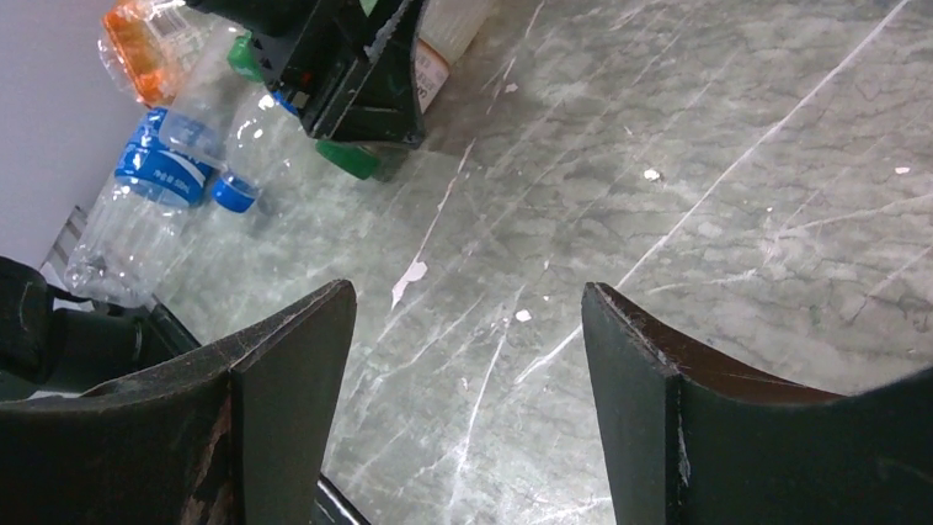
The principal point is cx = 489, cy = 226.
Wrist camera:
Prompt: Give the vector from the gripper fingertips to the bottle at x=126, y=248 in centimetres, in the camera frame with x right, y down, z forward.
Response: -31.5, 0.0, 31.8

